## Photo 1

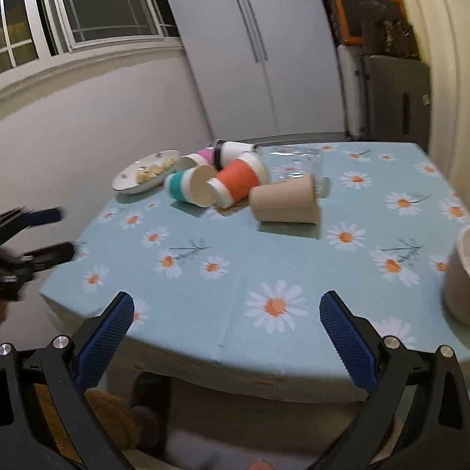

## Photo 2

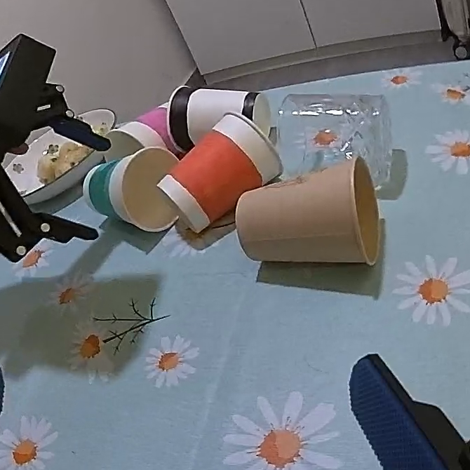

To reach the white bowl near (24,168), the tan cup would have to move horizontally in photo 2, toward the left.
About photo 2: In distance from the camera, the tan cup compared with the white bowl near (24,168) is closer.
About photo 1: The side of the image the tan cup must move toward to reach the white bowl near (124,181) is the left.
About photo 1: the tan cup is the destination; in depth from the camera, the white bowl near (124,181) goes closer
